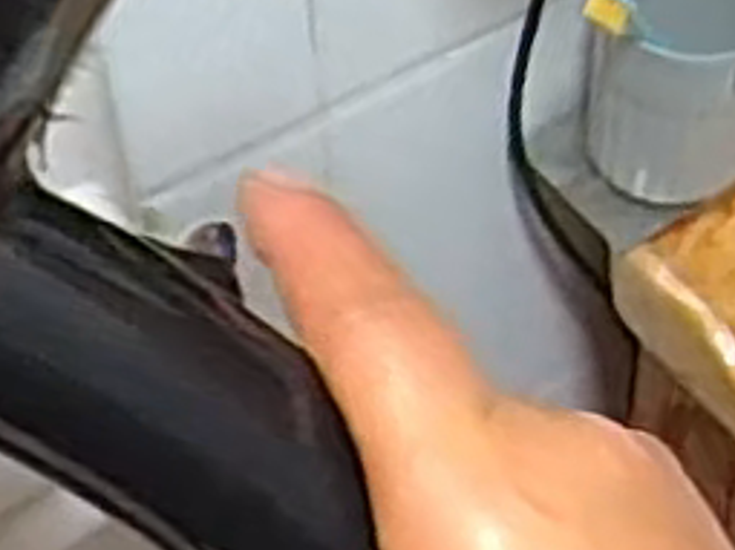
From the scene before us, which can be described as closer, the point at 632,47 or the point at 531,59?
the point at 632,47

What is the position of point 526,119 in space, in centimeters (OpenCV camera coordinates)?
(8.1, -8.0, 87.5)

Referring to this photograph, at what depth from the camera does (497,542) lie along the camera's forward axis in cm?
25.2

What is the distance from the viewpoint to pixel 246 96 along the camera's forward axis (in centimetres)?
74.5

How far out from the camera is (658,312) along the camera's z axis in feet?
2.720

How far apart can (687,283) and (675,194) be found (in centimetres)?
5.8

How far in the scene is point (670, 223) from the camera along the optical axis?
33.35 inches

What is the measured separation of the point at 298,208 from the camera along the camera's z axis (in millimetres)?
289

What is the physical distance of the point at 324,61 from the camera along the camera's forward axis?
2.480ft

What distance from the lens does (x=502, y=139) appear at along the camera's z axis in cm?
85.7

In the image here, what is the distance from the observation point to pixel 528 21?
81.2cm

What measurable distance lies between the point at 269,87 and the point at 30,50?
19.77 inches

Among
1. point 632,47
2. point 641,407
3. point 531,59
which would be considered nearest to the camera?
point 632,47

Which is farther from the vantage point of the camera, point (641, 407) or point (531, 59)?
point (641, 407)

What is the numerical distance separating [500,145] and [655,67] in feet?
0.377

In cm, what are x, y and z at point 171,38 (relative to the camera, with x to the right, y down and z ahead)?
(-7.7, -9.5, 70.3)

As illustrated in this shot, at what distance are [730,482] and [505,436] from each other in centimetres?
70.9

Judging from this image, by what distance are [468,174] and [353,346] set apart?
59.8 centimetres

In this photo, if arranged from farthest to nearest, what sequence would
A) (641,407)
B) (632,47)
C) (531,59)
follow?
(641,407) → (531,59) → (632,47)

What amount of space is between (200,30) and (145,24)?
26mm

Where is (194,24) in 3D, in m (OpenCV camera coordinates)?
(-0.069, -0.101, 0.707)

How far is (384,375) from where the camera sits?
0.862 feet
